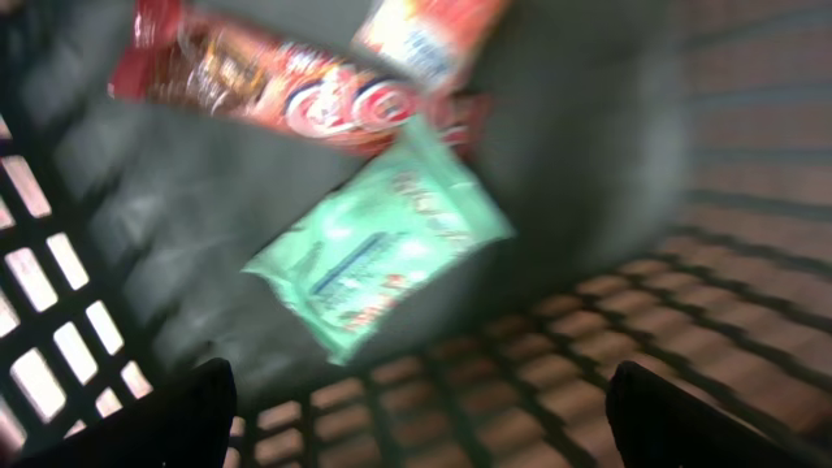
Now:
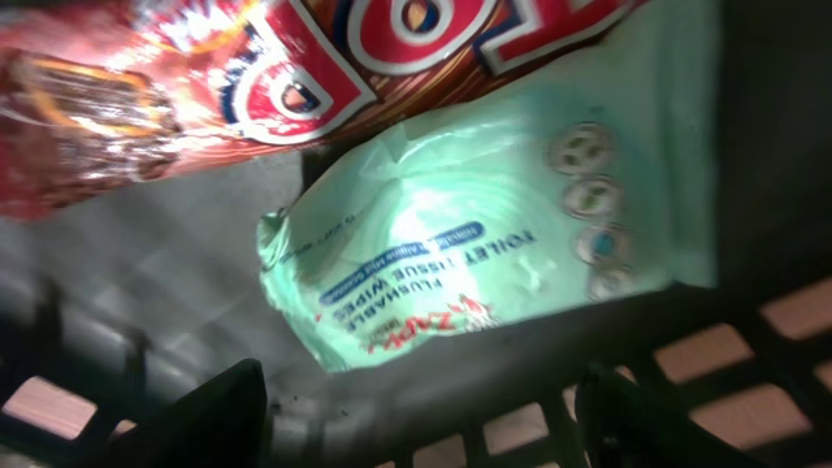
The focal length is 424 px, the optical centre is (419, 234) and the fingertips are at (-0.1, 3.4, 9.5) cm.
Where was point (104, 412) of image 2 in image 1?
[89, 287]
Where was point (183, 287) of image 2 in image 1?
[209, 215]
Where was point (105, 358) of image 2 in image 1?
[109, 249]
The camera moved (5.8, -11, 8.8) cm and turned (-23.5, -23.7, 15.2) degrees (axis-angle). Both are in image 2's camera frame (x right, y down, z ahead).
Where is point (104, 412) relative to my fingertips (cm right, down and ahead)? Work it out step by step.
Match in image 1: (89, 287)
Lens distortion: small
Corrected for the turn = (89, 287) rotated by (23.5, 23.7, -15.2) degrees = (310, 166)
Disparity in y = 166 - 412 = -246 px
Pixels from centre = 166 - 234 = -68 px
Depth = (focal length * move down - pixels from centre * move ahead) / disparity = (424 * (-11) - (-68) * 8.8) / (-246) = (-4664 - (-598.4)) / (-246) = -4065.6 / (-246) = 16.5 cm
Right of the camera: about -12.4 cm
Down from the camera: about 7.1 cm
Offset = (right, down, depth) - fingertips = (-12.4, 7.1, 16.5) - (-0.1, 3.4, 9.5) = (-12.3, 3.7, 7.0) cm
Between the fingers? no
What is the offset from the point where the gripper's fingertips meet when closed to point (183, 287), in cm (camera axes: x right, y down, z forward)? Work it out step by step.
Match in image 1: (209, 215)
Lens distortion: small
Corrected for the turn = (209, 215) rotated by (23.5, 23.7, -15.2) degrees = (370, 73)
Disparity in y = 73 - 287 = -214 px
Pixels from centre = 73 - 234 = -161 px
Depth = (focal length * move down - pixels from centre * move ahead) / disparity = (424 * (-11) - (-161) * 8.8) / (-214) = (-4664 - (-1416.8)) / (-214) = -3247.2 / (-214) = 15.2 cm
Right of the camera = (x - centre x) * depth / focal length = (183 - 419) * 15.2 / 424 = -8.5 cm
Down from the camera = (y - centre y) * depth / focal length = (287 - 234) * 15.2 / 424 = 1.9 cm
Offset = (right, down, depth) - fingertips = (-8.5, 1.9, 15.2) - (-0.1, 3.4, 9.5) = (-8.4, -1.5, 5.7) cm
Between the fingers? no
